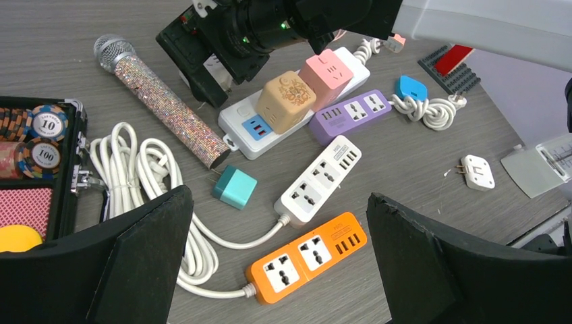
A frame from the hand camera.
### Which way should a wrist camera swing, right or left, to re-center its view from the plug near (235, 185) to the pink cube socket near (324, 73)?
right

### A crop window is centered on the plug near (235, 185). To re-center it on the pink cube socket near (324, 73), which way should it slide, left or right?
right

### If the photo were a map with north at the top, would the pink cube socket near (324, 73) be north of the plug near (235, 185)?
yes

